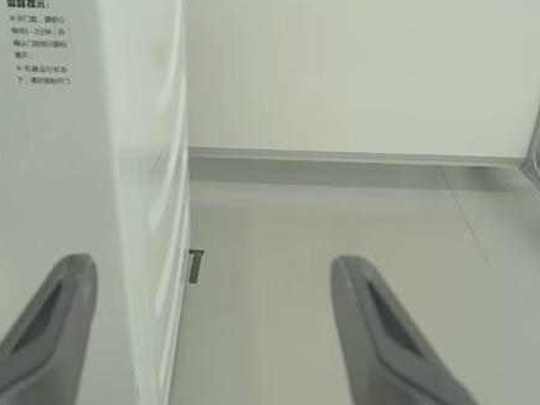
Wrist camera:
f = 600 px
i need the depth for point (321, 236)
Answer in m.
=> 0.974
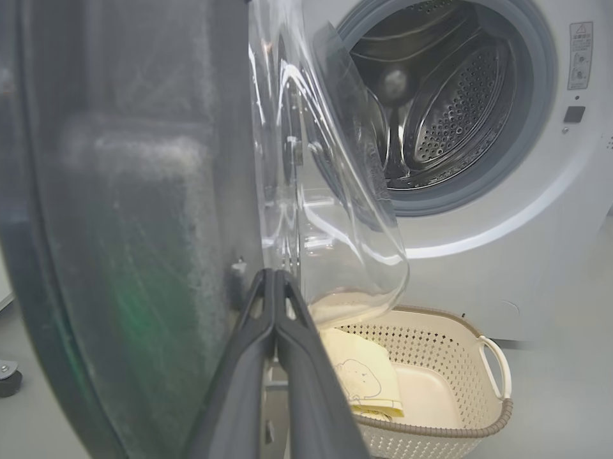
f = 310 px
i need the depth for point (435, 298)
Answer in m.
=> 0.606
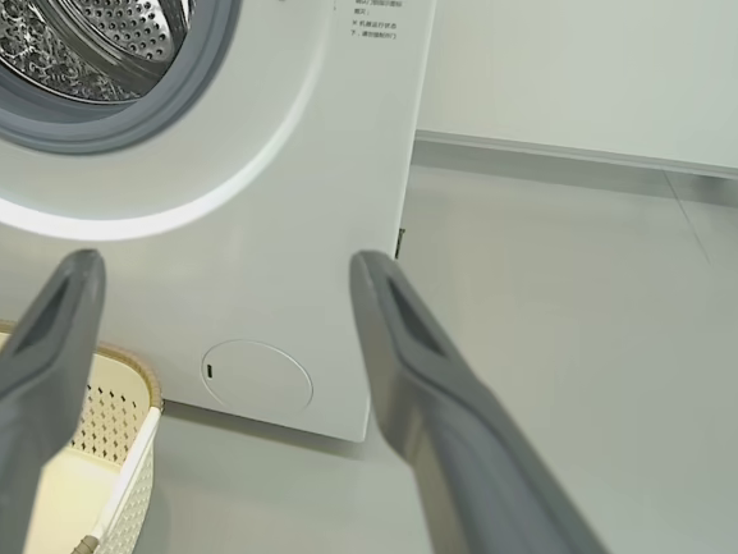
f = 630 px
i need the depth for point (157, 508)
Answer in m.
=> 0.565
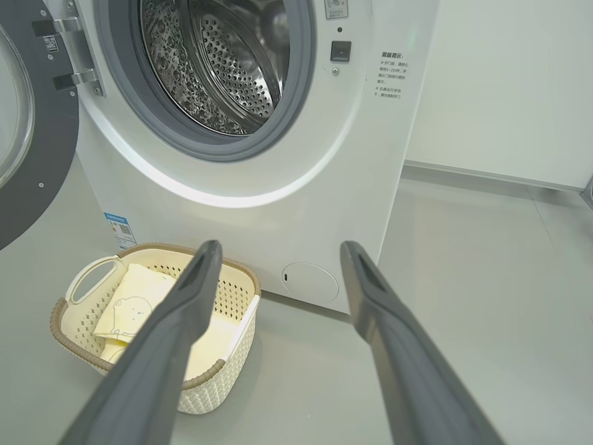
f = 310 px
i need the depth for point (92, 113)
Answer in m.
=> 0.496
